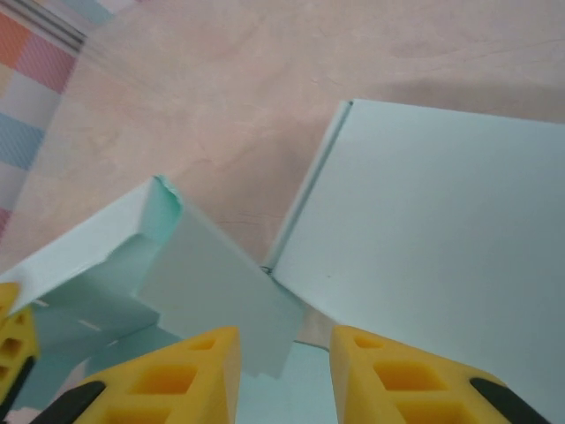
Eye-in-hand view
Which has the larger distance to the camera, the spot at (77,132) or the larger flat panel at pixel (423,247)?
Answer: The spot at (77,132) lies farther out.
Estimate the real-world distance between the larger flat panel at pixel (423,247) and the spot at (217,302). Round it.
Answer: My estimate is 3 inches.
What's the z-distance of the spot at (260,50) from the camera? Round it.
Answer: Roughly 12 inches from the viewpoint.
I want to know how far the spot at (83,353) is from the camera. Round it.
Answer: Approximately 12 inches.
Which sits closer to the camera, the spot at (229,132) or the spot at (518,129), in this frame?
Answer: Pretty sure it's the spot at (518,129).
